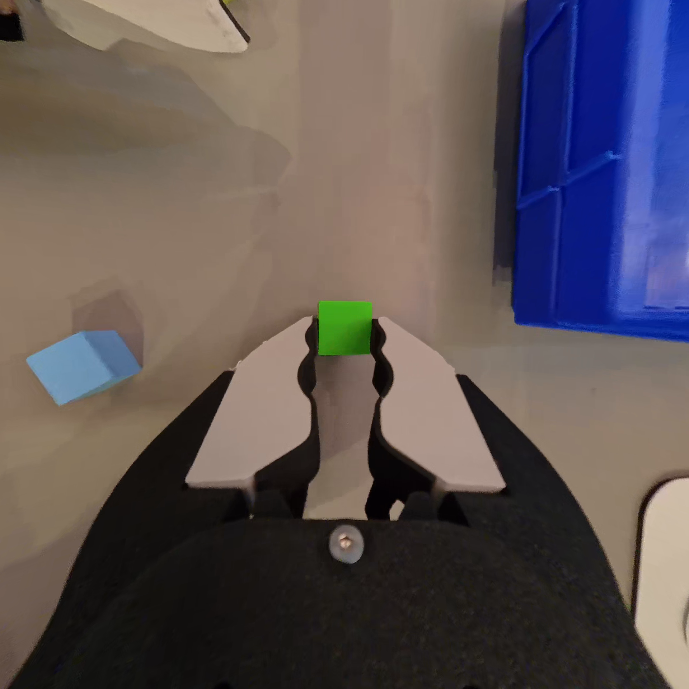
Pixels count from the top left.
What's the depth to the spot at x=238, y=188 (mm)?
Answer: 157
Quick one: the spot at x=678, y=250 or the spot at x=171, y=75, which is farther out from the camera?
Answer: spot at x=678, y=250
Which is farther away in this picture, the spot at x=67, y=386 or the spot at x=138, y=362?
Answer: spot at x=138, y=362
